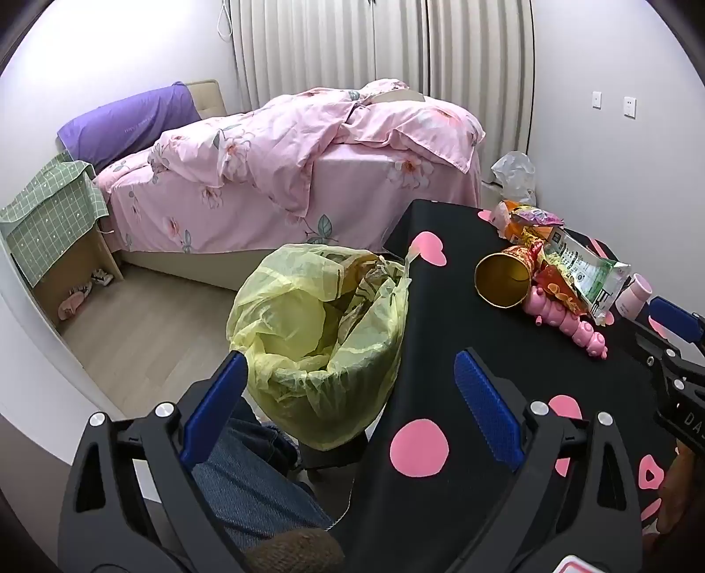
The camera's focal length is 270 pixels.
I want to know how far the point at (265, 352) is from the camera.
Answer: 288 millimeters
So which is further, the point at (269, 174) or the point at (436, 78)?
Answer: The point at (436, 78)
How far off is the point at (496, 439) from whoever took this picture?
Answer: 66 millimeters
